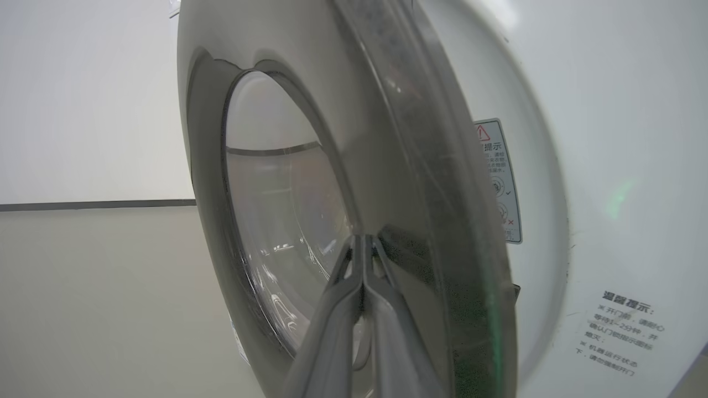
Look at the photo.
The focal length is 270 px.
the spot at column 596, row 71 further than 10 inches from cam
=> No
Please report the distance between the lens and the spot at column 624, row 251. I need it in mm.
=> 153 millimeters
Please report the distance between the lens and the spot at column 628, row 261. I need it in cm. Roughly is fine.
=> 15 centimeters
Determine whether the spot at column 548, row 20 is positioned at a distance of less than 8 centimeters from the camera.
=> No
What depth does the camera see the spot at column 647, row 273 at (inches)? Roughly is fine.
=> 6 inches
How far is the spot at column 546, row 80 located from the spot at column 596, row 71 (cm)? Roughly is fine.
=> 3 centimeters
